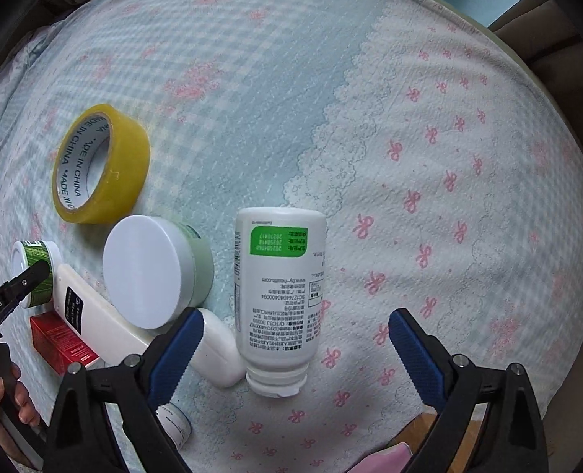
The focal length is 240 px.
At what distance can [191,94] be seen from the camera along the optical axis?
15.0cm

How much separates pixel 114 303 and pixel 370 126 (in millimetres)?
210

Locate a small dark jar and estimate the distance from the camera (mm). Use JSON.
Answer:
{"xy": [175, 425], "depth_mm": 133}

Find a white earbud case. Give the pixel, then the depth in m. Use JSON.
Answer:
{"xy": [217, 352], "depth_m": 0.133}

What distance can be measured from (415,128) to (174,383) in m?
0.208

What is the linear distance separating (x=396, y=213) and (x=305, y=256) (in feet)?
0.249

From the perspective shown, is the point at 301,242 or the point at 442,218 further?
the point at 442,218

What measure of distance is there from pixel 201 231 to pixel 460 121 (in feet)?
0.733

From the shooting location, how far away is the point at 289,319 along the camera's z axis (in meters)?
0.107

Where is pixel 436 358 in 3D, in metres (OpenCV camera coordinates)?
(0.052, 0.044, 0.064)

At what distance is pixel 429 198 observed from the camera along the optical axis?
0.468 ft

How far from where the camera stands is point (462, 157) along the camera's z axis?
0.141 metres

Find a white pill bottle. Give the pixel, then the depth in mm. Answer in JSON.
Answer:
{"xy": [279, 291], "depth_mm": 107}

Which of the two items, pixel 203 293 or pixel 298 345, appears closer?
pixel 298 345

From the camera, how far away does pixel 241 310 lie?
0.113 metres

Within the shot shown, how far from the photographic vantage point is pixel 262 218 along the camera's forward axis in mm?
107

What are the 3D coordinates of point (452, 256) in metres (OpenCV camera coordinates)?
(0.116, 0.014, 0.141)

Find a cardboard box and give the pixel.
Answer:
(428, 432)

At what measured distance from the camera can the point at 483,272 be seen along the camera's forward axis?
138 mm

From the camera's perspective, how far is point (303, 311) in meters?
0.110
